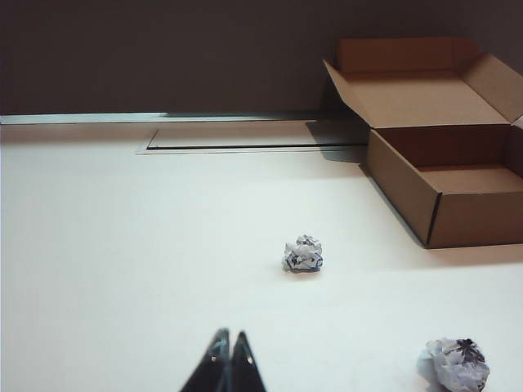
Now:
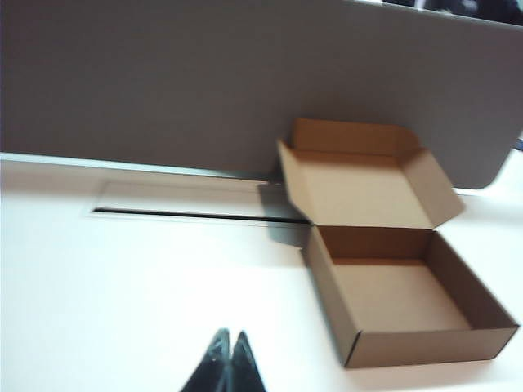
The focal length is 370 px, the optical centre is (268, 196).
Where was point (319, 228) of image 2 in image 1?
[377, 130]
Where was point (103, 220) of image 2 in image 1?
[155, 156]
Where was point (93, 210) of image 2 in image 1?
[145, 149]
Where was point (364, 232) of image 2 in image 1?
[429, 132]
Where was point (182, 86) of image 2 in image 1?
[220, 20]
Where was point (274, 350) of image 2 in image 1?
[342, 238]
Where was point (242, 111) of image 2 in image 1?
[282, 39]
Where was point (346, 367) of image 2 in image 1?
[427, 245]
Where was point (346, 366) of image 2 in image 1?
[427, 244]
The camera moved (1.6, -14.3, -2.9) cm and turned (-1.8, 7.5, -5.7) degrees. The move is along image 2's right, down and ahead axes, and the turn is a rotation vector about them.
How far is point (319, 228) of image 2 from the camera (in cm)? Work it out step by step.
Same point in image 1: (377, 130)
Lens distortion: small
Corrected for the turn = (377, 130) rotated by (1.8, -7.5, 5.7) degrees = (333, 129)
Disparity in y = 129 − 228 = -99 px
Pixels from centre = 129 − 196 = -67 px
Depth = (focal length × move down − pixels from centre × move ahead) ÷ disparity = (370 × (-14.3) − (-67) × (-2.9)) ÷ (-99) = (-5291 − 194.3) ÷ (-99) = -5485.3 ÷ (-99) = 55.4 cm
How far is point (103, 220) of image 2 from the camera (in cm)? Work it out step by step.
Same point in image 1: (155, 156)
Lens distortion: small
Corrected for the turn = (155, 156) rotated by (1.8, -7.5, 5.7) degrees = (104, 128)
Disparity in y = 128 − 220 = -92 px
Pixels from centre = 128 − 196 = -68 px
Depth = (focal length × move down − pixels from centre × move ahead) ÷ disparity = (370 × (-14.3) − (-68) × (-2.9)) ÷ (-92) = (-5291 − 197.2) ÷ (-92) = -5488.2 ÷ (-92) = 59.7 cm
